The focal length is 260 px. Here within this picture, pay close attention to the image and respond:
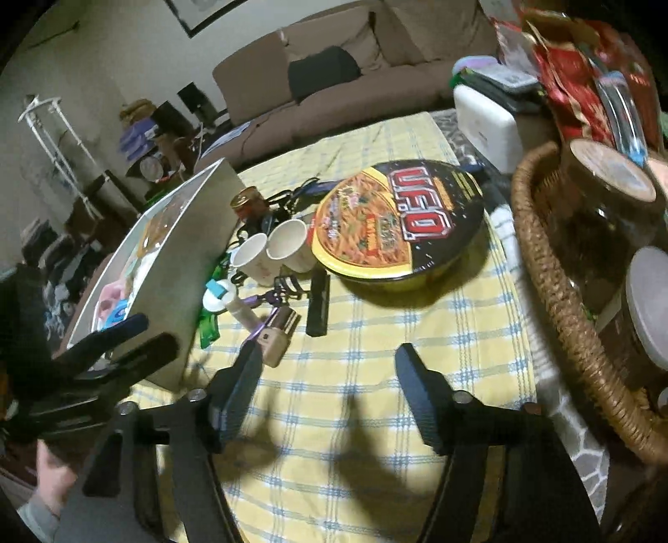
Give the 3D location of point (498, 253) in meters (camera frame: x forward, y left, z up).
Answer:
(0.201, -0.158, 0.022)

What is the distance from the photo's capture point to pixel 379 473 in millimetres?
138

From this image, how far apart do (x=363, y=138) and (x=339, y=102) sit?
1.854ft

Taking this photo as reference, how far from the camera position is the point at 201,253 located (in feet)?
1.142

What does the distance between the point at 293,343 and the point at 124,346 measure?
0.617 ft

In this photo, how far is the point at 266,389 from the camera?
217 mm

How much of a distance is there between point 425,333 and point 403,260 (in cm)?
6.2

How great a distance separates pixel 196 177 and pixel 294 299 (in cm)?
37.0

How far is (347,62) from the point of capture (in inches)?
38.45

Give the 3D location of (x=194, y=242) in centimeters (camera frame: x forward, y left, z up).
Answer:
(33.5, 19.5, 5.1)

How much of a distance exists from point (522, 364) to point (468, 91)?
0.342 meters

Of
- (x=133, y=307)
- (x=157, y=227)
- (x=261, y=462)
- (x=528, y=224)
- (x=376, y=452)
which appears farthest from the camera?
(x=157, y=227)

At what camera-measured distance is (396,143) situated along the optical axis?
403 mm

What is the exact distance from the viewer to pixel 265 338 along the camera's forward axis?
0.770 feet

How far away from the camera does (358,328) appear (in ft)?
0.724

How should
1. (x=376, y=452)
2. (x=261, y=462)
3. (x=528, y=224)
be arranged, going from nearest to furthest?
(x=528, y=224) < (x=376, y=452) < (x=261, y=462)

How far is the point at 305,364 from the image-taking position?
0.719ft

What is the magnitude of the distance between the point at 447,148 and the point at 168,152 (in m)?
1.965

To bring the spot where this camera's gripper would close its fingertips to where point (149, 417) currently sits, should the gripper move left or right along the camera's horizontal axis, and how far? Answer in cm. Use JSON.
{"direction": "left", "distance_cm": 6.2}

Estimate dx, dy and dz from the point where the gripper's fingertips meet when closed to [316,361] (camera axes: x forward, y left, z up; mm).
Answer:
(88, 11, -37)

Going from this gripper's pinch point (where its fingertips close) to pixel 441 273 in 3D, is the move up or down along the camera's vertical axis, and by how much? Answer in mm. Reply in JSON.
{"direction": "up", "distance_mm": 40}

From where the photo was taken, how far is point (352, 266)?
0.199m

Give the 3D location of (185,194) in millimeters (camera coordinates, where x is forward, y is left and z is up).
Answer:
(474, 308, 179)

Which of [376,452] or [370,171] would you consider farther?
[370,171]

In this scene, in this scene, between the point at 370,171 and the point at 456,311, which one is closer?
the point at 456,311

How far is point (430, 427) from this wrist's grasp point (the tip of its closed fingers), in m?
0.070

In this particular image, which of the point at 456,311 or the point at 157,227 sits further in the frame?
the point at 157,227
